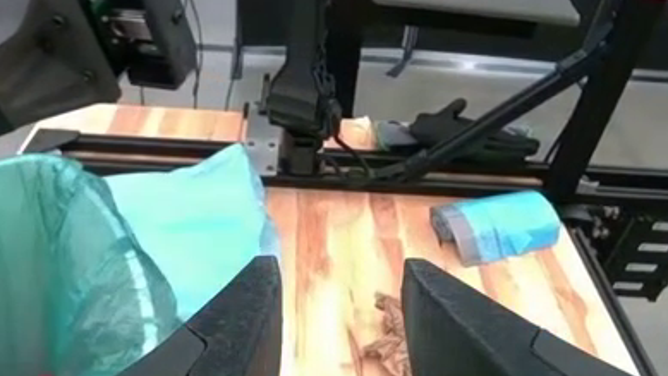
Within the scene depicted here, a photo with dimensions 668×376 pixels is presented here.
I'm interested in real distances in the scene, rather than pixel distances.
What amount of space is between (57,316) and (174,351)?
0.34 m

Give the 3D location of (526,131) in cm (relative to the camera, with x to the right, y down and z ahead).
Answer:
(28.8, -8.5, 86.0)

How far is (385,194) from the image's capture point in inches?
30.97

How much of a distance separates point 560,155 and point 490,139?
0.334 feet

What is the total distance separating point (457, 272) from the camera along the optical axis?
68.6 cm

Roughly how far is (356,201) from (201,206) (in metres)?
0.22

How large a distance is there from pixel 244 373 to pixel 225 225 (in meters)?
0.58

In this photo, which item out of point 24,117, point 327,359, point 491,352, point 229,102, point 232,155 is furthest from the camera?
point 229,102

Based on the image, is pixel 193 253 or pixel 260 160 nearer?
pixel 193 253

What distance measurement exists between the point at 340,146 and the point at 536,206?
285mm

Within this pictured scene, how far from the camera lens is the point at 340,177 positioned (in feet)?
2.56

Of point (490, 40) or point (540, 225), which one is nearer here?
point (540, 225)

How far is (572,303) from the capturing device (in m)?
0.66

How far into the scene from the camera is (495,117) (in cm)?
73.1

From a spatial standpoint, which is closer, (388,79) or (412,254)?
(412,254)

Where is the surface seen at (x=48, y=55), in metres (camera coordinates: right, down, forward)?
(-0.108, -0.050, 0.204)

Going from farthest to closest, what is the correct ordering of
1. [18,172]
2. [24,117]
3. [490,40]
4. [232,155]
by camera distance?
[490,40] → [232,155] → [18,172] → [24,117]

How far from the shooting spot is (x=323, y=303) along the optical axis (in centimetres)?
62.5

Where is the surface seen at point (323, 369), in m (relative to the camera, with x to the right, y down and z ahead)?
(-0.011, 0.184, 0.560)

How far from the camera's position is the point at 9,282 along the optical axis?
0.34m

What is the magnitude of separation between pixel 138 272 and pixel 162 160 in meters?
0.55

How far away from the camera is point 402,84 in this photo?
278.6 cm

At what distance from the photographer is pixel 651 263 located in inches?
34.48
